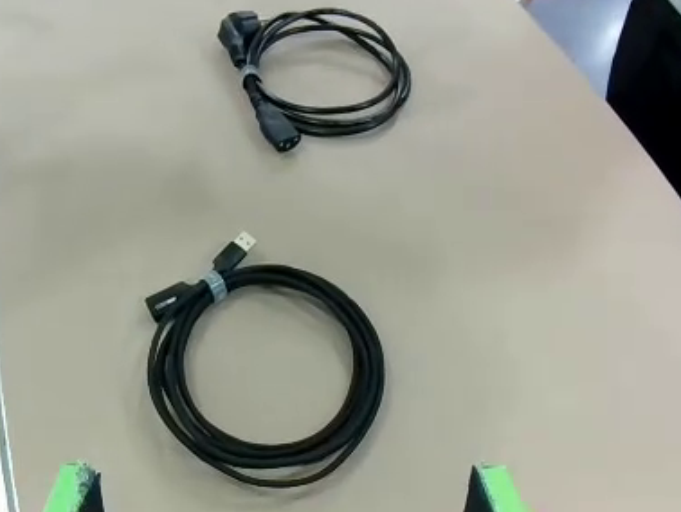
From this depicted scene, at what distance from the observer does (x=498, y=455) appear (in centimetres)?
40.4

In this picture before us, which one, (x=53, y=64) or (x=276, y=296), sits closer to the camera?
(x=276, y=296)

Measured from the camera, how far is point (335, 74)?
0.605m

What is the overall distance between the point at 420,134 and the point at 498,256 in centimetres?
13.8

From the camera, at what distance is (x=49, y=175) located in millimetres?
496

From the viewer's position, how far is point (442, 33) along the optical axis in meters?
0.670

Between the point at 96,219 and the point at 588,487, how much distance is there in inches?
15.95

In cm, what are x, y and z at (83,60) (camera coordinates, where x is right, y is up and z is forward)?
(-24.6, 19.6, 58.6)

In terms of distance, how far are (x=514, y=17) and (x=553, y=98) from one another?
0.477 feet

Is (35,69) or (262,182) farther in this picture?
(35,69)

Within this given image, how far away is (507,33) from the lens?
2.263 ft

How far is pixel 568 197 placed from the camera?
0.548 m

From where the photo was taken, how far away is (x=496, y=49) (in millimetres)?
666

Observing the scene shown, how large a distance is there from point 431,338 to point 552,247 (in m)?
0.141

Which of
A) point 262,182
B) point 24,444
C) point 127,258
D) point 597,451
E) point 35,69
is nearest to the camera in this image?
point 24,444

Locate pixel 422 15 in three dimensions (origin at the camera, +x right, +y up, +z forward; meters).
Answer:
(0.094, 0.265, 0.685)

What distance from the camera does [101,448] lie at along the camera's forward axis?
0.372m

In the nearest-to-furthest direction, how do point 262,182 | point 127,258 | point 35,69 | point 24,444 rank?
point 24,444
point 127,258
point 262,182
point 35,69

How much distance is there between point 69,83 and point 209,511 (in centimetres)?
41.6

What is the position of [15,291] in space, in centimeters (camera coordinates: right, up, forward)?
(-23.4, -2.3, 42.9)

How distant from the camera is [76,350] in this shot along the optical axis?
0.409 meters

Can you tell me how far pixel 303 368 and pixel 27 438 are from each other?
18.6 cm

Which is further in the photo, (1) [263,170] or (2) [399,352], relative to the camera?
(1) [263,170]
